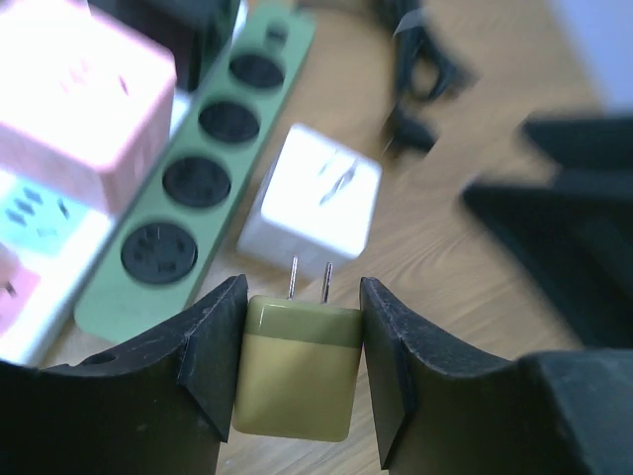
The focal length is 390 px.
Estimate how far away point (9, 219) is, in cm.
17.5
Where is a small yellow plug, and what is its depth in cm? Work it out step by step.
Location: (302, 346)
Opposite edges: (242, 342), (359, 356)
Apparent span = sqrt((359 - 242)^2 + (356 - 342)^2) = 118 px
Real span: about 3.9 cm
Distance from the camera = focal length * real span / apparent span = 390 * 3.9 / 118 = 12.9 cm
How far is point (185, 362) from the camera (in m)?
0.080
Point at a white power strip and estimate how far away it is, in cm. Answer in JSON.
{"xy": [57, 244], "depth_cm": 18.1}
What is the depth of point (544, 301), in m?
0.119
